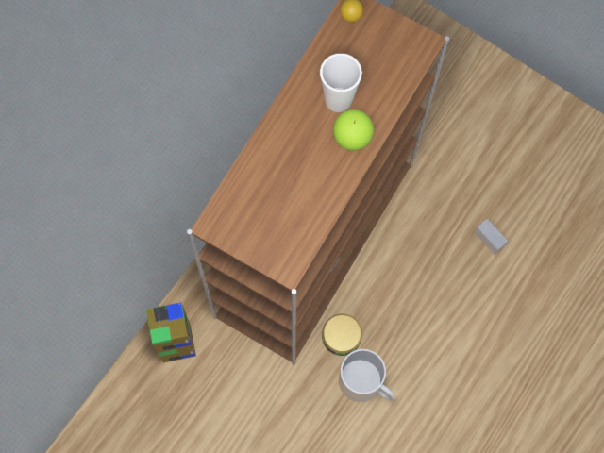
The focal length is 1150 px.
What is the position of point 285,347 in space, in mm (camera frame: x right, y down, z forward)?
(-35, 257, 2444)

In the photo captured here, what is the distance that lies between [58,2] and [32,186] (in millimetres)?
599

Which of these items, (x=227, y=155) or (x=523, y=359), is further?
(x=227, y=155)

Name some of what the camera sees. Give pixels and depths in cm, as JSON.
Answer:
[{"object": "can", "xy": [342, 334], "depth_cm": 242.8}, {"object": "box", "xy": [171, 332], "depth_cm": 224.9}]

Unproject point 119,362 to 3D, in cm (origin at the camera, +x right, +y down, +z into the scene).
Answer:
(-38.6, 28.8, 244.3)

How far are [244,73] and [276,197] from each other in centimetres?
165.8

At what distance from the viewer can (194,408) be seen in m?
2.416

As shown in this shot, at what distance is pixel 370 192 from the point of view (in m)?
2.217

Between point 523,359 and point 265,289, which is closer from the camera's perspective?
point 265,289

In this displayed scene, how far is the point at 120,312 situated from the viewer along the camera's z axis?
326.3 cm

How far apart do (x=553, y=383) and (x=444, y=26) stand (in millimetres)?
854

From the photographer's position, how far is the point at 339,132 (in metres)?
1.862

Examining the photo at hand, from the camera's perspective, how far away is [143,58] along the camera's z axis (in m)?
3.495

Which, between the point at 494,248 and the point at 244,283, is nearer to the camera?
the point at 244,283

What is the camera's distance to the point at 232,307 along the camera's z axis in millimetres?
2309

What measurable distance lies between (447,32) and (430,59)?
0.747m

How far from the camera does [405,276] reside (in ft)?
8.210

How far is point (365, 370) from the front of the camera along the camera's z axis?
7.998 feet
